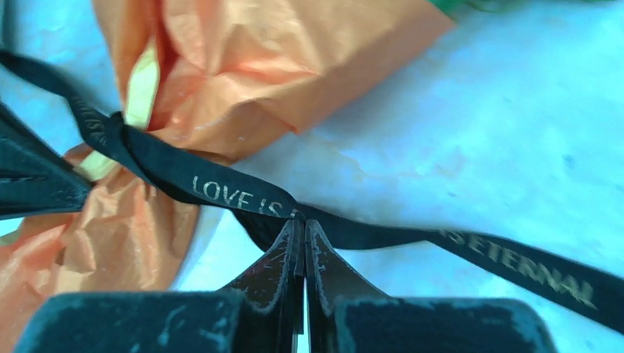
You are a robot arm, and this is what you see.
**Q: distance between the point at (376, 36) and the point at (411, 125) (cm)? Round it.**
8 centimeters

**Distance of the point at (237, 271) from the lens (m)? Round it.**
0.22 meters

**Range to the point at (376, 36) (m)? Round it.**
0.13 meters

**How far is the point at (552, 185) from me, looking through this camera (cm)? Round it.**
17 centimeters

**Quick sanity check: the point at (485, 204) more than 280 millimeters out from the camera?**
no

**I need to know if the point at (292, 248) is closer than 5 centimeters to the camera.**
no

